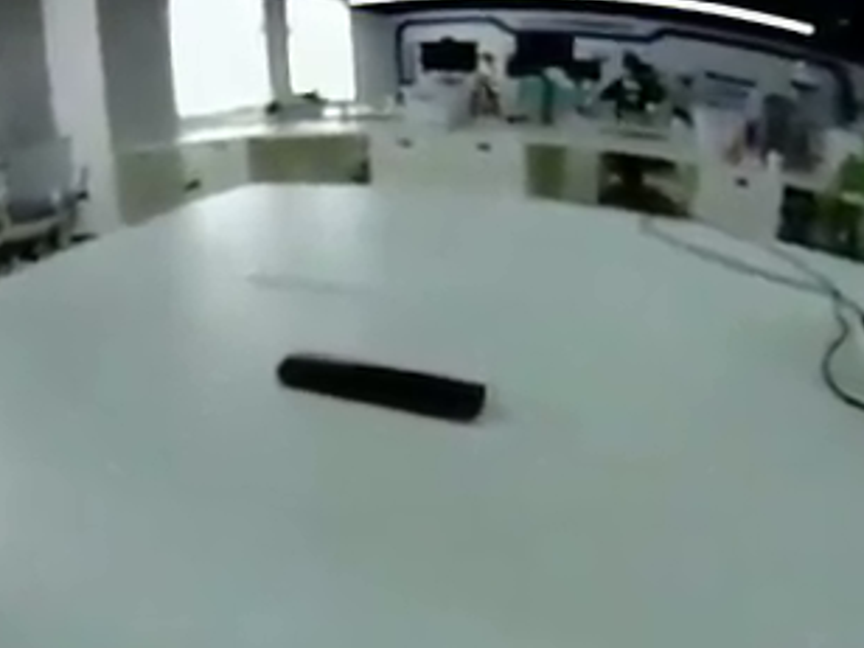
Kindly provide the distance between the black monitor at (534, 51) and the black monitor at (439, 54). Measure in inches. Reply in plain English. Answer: Straight-line distance, the black monitor at (534, 51) to the black monitor at (439, 54): 45.5 inches.
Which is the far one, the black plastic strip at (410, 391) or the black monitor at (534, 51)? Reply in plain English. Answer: Ranking the black plastic strip at (410, 391) and the black monitor at (534, 51) by depth, the farther comes out as the black monitor.
